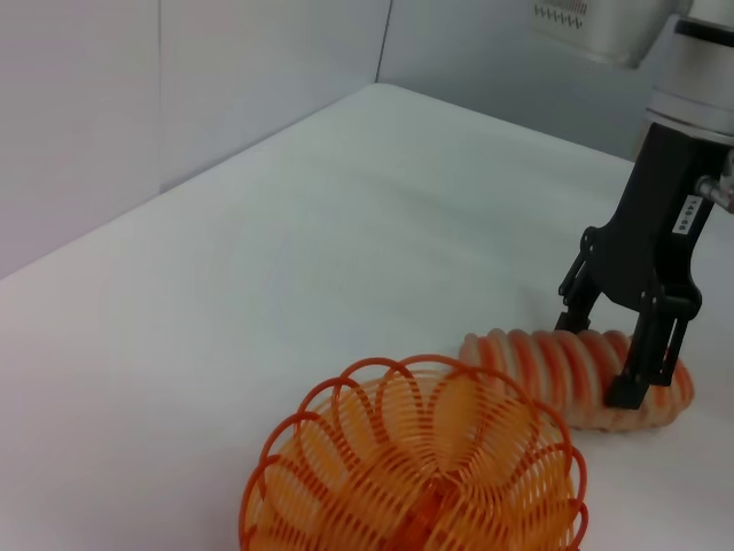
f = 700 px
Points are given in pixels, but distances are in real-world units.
Query: Determine the distance from pixel (225, 443) to pixel (181, 442). Reply in plain English.
Result: Roughly 2.1 cm in a straight line.
Query: Determine the distance from pixel (114, 315) to pixel (553, 254). Reply in plain English.
Result: Roughly 33.7 cm in a straight line.
Query: Determine the distance from pixel (596, 98) to pixel (497, 164). Reply in plain English.
Result: Roughly 21.8 cm in a straight line.
Query: How far away from the viewer does pixel (553, 254) sit? Reply in plain English.
Result: Looks like 56.2 cm.
Query: Give me the depth of pixel (596, 98). Reply in plain English.
Result: Around 82.4 cm.
Query: Which is nearer to the camera, would you say: pixel (497, 164) or pixel (225, 443)? Reply in plain English.
Result: Pretty sure it's pixel (225, 443).
